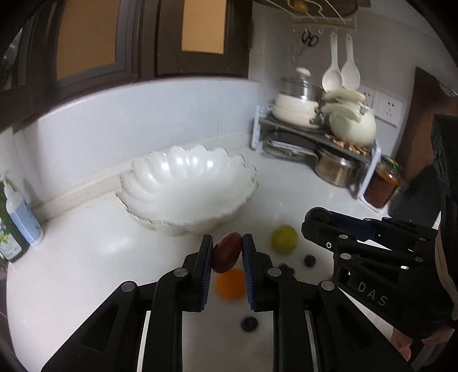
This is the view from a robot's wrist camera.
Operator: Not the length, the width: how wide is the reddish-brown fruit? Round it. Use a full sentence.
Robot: The real-world width of the reddish-brown fruit is close to 0.02 meters.
